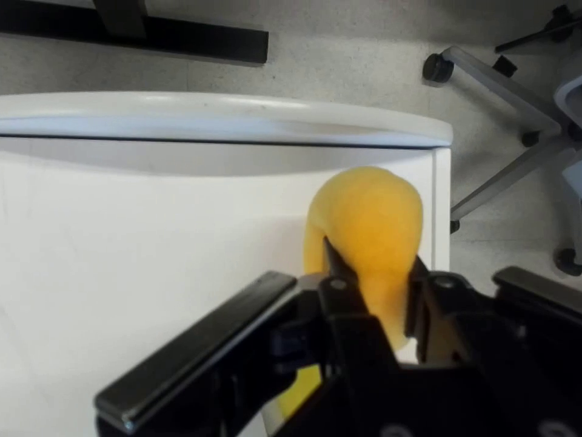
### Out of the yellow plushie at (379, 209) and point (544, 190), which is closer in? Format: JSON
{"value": "yellow plushie at (379, 209)"}

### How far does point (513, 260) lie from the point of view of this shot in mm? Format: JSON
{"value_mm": 1237}

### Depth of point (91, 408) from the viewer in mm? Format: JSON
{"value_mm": 213}

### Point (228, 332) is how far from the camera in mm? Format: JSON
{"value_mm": 104}

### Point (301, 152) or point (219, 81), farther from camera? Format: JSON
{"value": "point (219, 81)"}

